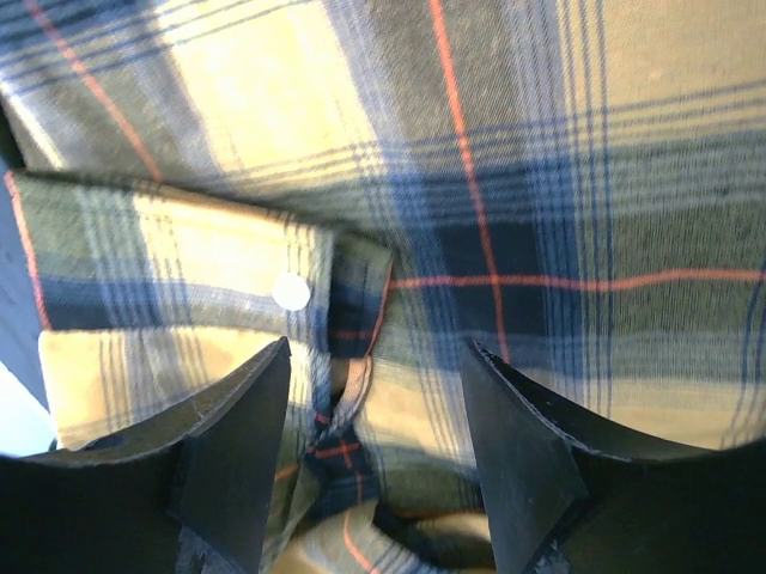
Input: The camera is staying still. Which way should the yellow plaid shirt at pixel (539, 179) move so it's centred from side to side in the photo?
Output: left
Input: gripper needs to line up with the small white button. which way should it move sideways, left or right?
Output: left
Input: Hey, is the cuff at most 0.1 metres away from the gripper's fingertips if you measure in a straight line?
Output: yep
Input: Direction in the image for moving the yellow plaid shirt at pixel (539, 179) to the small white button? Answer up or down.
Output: down
